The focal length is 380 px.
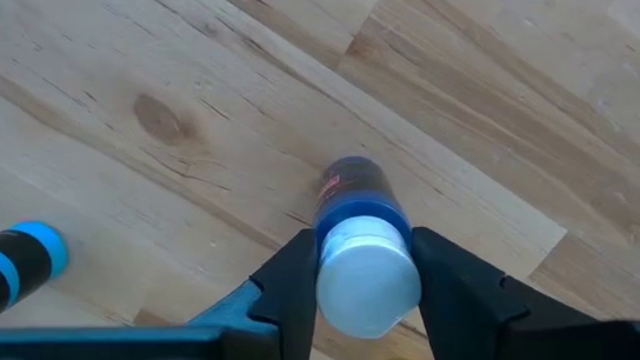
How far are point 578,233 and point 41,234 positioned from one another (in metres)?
0.276

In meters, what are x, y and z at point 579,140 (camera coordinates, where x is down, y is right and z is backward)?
(-0.019, 0.128, -0.181)

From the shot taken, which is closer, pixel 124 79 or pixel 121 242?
pixel 124 79

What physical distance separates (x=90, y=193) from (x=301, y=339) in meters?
0.171

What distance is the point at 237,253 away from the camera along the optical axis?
0.672 feet

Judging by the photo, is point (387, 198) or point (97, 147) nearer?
point (387, 198)

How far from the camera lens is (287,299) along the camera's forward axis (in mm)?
65

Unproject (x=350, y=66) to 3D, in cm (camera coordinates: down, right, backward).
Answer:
(-5.3, 1.4, -17.8)

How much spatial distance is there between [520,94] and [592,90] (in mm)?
34

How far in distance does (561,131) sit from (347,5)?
12.0 cm

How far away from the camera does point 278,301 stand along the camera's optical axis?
2.52 inches

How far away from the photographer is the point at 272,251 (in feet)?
0.667

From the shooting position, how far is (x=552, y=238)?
0.194 meters

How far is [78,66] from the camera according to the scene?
0.606 ft

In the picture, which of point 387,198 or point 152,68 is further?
point 152,68

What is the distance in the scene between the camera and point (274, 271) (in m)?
0.076

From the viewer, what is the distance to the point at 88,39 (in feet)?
0.595
